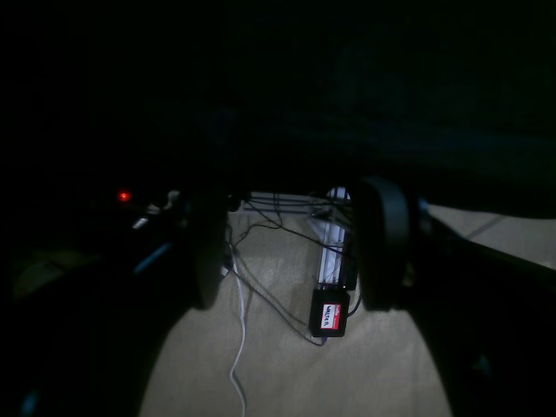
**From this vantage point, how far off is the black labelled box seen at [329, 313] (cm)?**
The black labelled box seen at [329, 313] sits about 82.9 cm away.

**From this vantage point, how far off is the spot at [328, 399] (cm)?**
96.6 cm from the camera.

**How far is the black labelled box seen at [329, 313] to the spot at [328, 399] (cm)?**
Around 34.8 cm, point to point.

